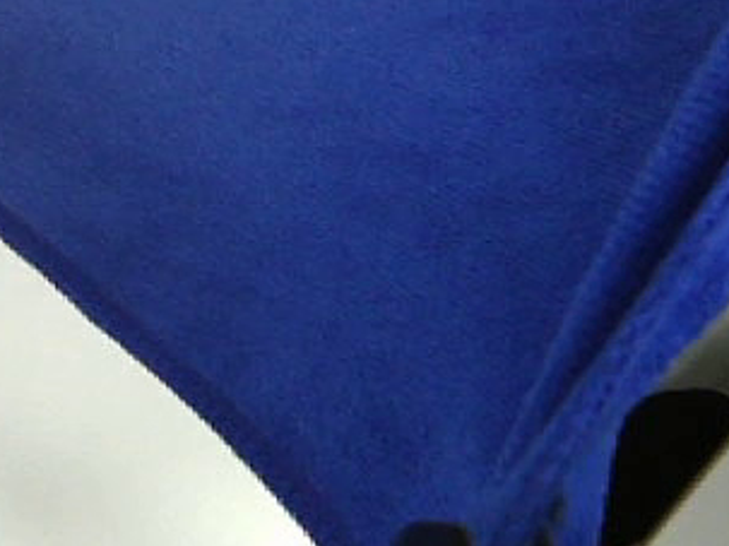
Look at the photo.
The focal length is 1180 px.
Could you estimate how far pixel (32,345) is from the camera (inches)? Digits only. 12.8
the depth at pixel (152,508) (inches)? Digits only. 12.8
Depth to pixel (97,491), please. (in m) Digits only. 0.324
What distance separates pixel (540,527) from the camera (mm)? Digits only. 105
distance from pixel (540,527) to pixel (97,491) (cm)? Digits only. 23.8
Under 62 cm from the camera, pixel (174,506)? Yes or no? Yes.
